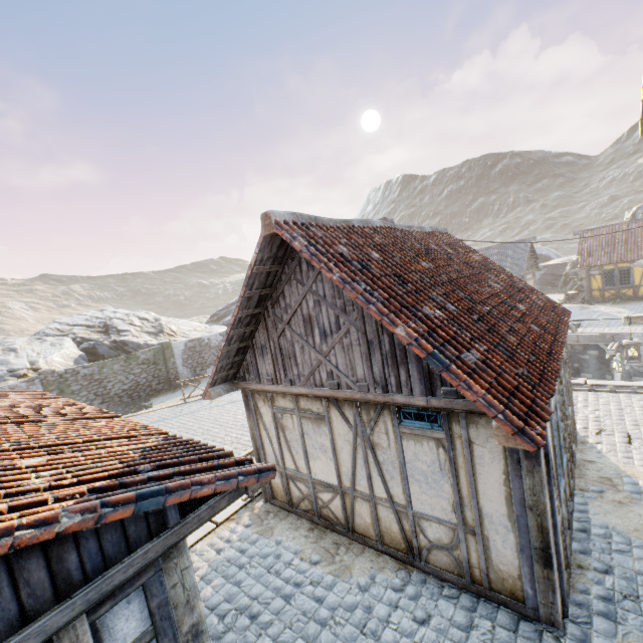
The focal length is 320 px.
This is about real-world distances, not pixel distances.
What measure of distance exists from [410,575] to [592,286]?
2930 cm

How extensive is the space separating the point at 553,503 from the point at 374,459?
2.47 meters

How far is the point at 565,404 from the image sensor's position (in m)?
6.38

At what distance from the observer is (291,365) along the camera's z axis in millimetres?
5988

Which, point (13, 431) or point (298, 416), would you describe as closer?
point (13, 431)

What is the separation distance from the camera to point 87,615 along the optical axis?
2189 millimetres

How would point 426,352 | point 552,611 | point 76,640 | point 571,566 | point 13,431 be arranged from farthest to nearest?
point 571,566, point 13,431, point 552,611, point 426,352, point 76,640

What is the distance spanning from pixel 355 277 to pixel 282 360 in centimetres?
256

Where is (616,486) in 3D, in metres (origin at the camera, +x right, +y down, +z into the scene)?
(5.80, 3.25, 6.32)

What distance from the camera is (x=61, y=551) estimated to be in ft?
6.90

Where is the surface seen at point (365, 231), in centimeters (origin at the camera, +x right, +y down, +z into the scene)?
(86, -177, 632)

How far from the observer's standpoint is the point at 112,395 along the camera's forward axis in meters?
19.2

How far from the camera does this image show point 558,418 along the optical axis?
204 inches

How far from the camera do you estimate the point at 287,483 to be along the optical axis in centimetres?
712

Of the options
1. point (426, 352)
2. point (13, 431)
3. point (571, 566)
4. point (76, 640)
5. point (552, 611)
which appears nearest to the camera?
point (76, 640)

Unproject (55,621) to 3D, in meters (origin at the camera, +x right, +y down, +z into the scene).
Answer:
(-1.66, 1.87, 2.01)

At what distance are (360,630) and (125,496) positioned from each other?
426 cm

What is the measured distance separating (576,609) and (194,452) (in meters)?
5.47

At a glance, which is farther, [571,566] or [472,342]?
[571,566]

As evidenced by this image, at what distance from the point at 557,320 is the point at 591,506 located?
3708 mm

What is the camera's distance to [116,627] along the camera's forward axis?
2346mm

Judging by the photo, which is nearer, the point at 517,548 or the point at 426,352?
the point at 426,352

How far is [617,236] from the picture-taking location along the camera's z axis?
2467 cm
